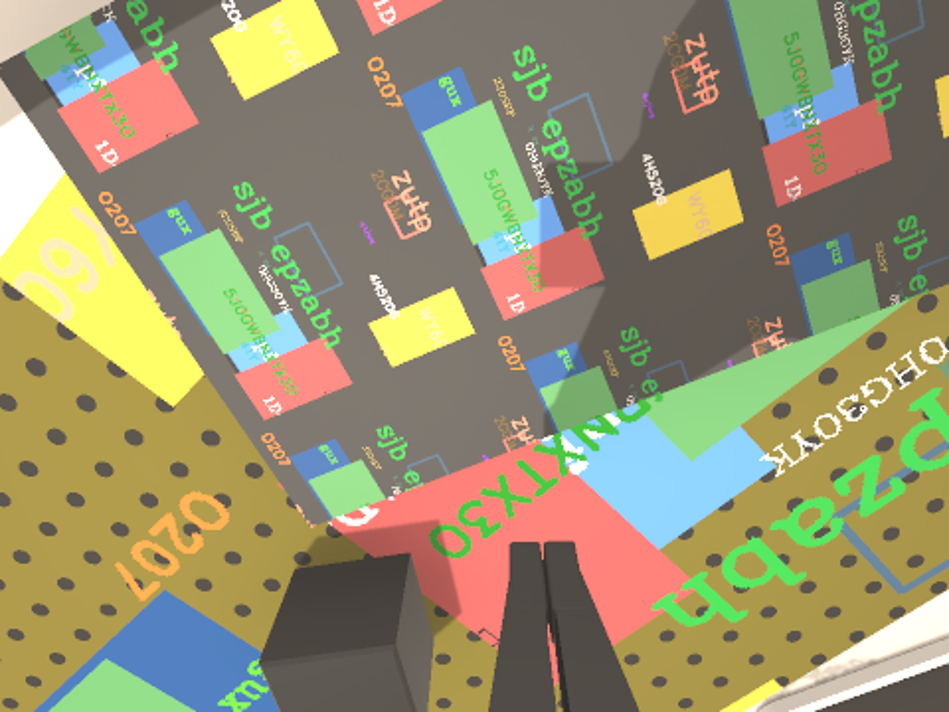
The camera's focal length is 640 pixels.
> Is the fingertip distance to the book shorter than 50 mm? True or false?
false
> which direction should the robot hand go, and how much, to face the cube straight on
In mm, please.
48 mm to the left and 39 mm down, roughly.
> Point (562, 16) closer than 200 mm to the fingertips? True or false?
true
> remaining gripper advance to the cube, in mm?
15 mm in the pointing direction.
